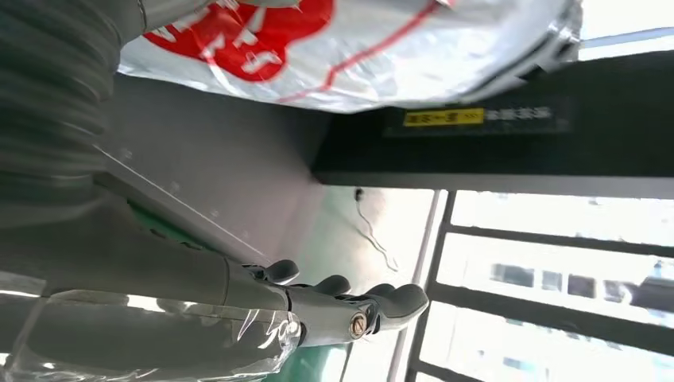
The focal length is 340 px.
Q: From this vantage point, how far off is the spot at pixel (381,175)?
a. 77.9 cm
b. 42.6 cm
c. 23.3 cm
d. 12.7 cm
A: b.
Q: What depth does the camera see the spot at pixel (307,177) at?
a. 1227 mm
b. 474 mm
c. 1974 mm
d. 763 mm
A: b.
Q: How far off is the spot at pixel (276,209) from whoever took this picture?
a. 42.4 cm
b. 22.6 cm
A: a.
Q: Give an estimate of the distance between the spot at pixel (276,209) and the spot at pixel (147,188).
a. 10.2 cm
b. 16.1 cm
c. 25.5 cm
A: b.
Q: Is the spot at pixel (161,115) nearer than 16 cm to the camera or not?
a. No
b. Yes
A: a.
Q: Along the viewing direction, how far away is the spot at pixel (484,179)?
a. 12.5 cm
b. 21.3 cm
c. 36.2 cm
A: c.
